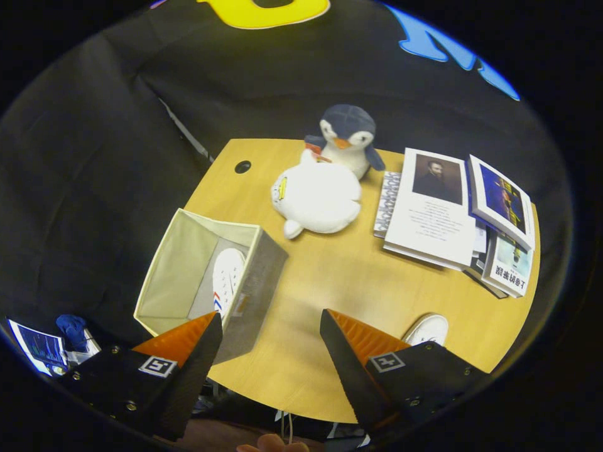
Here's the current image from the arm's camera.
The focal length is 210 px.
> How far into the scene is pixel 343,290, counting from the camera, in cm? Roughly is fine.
Around 39cm
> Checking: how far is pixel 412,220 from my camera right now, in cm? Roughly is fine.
Around 34cm
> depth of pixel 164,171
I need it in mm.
Around 762mm
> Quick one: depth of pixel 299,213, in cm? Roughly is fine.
Around 40cm
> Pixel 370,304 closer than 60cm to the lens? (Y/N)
Y
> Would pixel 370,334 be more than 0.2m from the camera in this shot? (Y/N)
N
